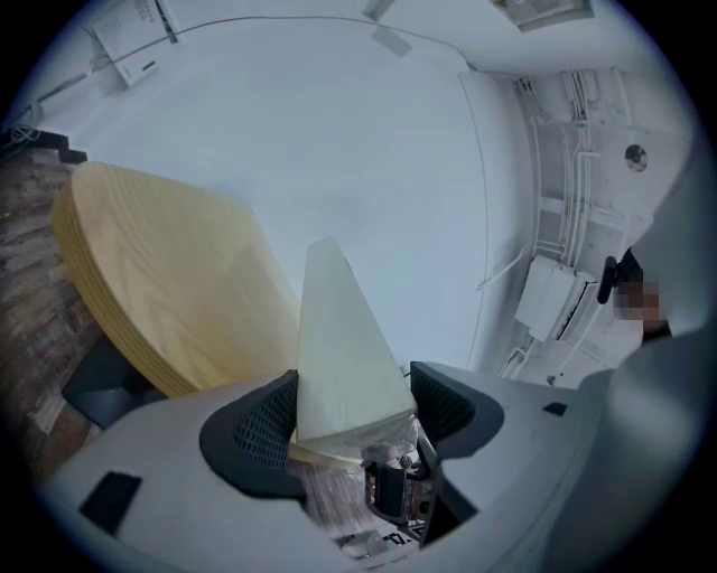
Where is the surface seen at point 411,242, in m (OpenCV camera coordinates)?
(0.284, -0.220, 0.871)

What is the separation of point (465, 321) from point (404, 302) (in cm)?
94.2

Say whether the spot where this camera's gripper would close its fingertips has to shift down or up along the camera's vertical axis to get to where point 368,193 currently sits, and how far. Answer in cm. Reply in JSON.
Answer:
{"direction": "up", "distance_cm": 44.5}

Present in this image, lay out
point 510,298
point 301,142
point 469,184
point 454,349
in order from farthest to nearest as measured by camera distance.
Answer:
point 510,298
point 454,349
point 469,184
point 301,142

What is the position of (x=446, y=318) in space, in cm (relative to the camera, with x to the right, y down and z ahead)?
(72.9, 29.4, 130.0)

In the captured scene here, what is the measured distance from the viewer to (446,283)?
112.6 cm

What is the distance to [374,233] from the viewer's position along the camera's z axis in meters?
0.77

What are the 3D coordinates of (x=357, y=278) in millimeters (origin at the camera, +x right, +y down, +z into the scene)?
(-4, -25, 814)

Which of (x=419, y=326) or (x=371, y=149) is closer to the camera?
(x=371, y=149)

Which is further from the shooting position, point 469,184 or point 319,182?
point 469,184

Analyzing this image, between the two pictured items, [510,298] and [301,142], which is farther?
[510,298]

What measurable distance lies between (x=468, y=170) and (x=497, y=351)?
349.1cm

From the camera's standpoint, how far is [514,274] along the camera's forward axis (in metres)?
1.71

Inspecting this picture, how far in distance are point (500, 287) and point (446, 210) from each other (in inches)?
54.54

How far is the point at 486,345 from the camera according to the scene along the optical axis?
2148 mm

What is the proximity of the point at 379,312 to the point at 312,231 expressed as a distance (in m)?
0.58

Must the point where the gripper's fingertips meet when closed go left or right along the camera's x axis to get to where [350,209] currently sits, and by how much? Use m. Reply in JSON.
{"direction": "left", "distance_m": 0.045}

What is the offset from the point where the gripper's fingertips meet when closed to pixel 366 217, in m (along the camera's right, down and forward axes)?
(0.028, -0.345, 0.612)

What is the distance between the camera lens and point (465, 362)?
1990 mm

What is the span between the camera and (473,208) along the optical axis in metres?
0.98

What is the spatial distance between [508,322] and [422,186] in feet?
9.39

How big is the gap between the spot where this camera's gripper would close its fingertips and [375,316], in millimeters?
865

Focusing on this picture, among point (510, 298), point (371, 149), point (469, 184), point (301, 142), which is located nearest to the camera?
point (301, 142)

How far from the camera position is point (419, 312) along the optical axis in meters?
1.12

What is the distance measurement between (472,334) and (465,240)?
1.24 metres

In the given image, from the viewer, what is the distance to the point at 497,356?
2.81 meters

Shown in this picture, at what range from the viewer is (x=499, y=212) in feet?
3.68
